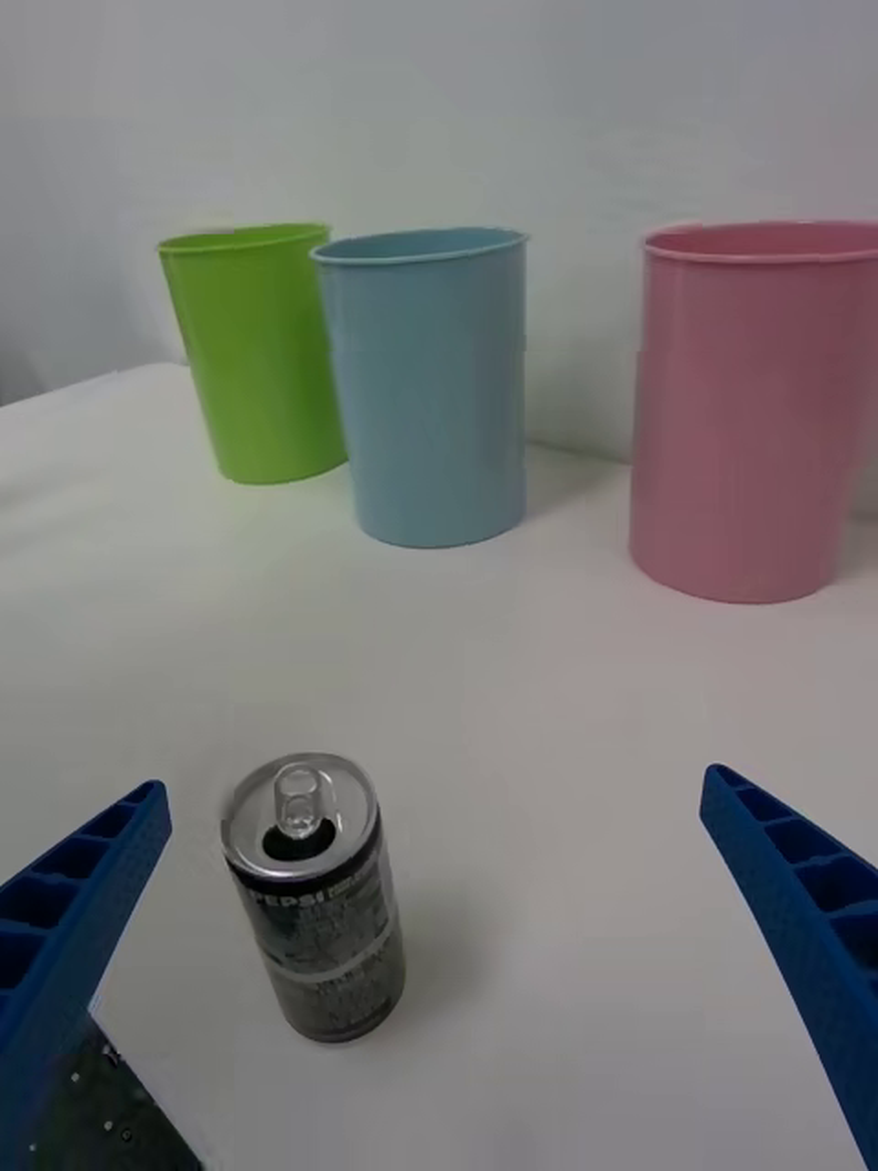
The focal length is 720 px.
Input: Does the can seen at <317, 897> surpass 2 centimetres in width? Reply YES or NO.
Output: YES
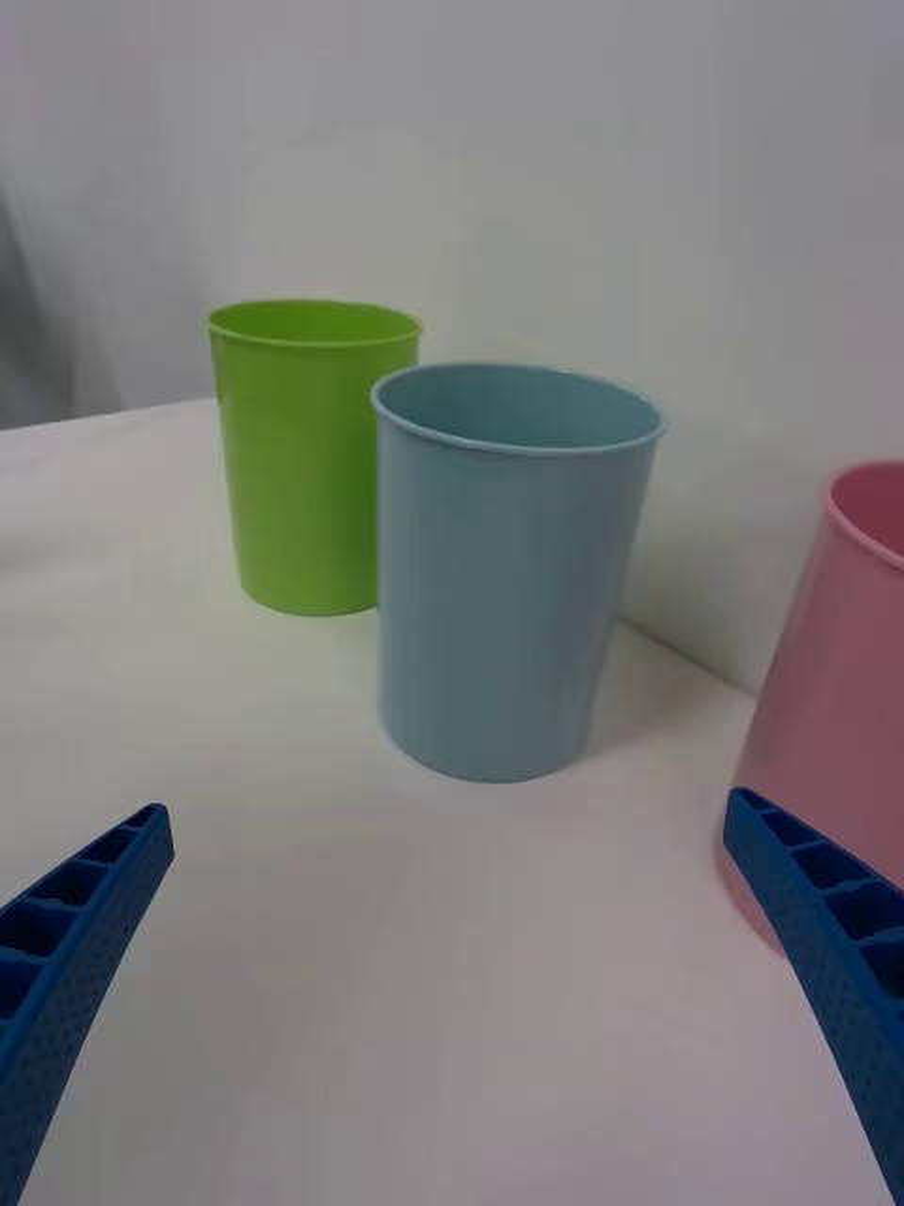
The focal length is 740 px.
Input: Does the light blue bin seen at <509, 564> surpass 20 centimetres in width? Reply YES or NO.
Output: NO
